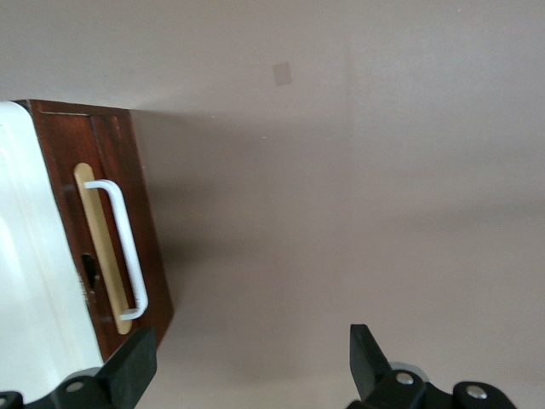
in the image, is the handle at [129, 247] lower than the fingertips No
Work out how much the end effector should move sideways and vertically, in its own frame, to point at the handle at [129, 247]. Left: 170 mm, down: 38 mm
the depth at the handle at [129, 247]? 415 mm
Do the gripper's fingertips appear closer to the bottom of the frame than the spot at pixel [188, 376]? No
